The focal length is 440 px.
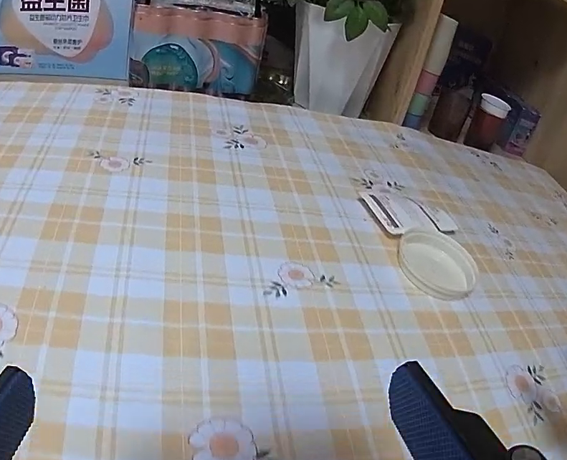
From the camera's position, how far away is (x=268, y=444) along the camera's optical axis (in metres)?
0.244

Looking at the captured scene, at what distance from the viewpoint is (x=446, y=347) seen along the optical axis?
0.350 meters

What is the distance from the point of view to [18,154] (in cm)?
40.1

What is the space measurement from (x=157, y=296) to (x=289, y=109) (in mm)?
431

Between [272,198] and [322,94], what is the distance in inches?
13.19

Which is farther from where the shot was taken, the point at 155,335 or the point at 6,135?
the point at 6,135

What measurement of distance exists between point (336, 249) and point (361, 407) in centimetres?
16.6

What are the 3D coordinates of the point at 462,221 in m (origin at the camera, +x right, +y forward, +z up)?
(0.229, 0.530, 0.012)

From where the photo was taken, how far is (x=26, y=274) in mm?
287

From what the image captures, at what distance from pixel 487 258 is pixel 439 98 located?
44.4 cm

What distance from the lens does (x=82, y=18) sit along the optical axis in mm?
602

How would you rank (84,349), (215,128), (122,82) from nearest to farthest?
(84,349) < (215,128) < (122,82)

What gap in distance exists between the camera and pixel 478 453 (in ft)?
0.244

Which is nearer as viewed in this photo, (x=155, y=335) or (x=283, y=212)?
(x=155, y=335)

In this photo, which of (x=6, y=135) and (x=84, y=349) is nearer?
(x=84, y=349)

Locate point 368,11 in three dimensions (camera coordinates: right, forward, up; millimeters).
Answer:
(126, 548, 298)

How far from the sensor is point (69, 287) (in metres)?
0.292

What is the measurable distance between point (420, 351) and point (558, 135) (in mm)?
764

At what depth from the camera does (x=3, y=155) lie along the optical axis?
0.394 metres

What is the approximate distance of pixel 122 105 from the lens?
1.779 ft

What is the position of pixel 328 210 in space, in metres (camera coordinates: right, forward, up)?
(0.048, 0.461, 0.021)

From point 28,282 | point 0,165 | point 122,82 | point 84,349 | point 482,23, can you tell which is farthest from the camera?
point 482,23

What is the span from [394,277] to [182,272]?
0.640 feet
